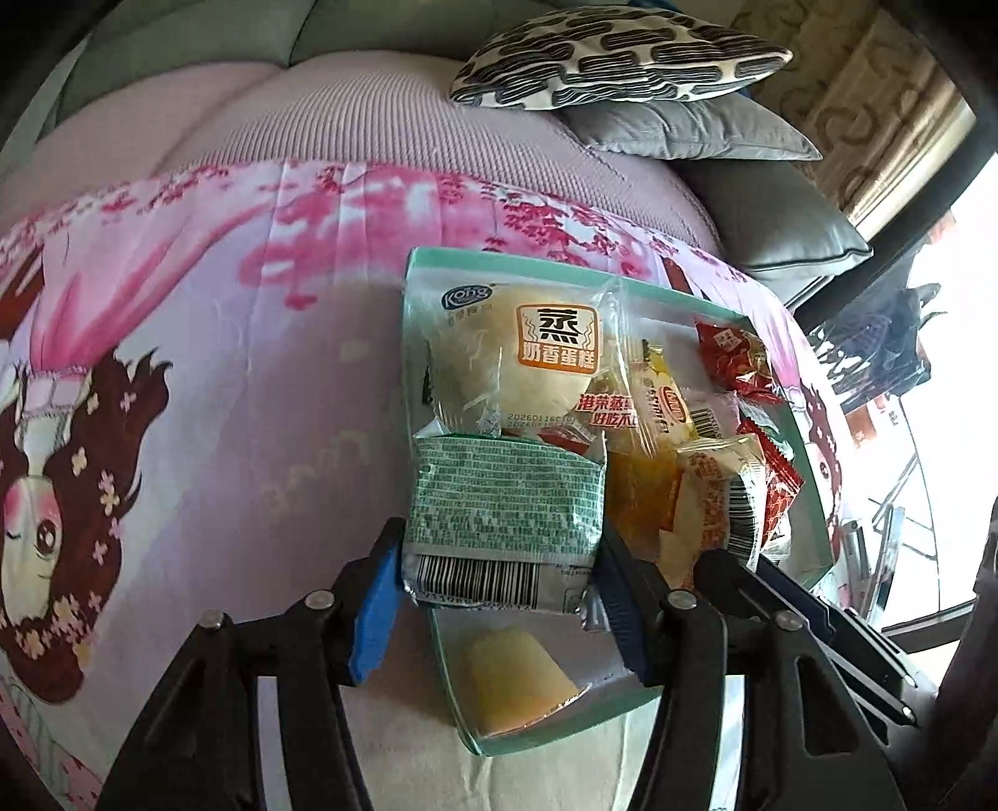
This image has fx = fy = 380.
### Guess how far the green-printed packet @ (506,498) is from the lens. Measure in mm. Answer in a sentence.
The z-distance from the camera to the green-printed packet @ (506,498) is 104 mm.

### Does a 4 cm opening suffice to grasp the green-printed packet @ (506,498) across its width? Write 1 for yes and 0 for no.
0

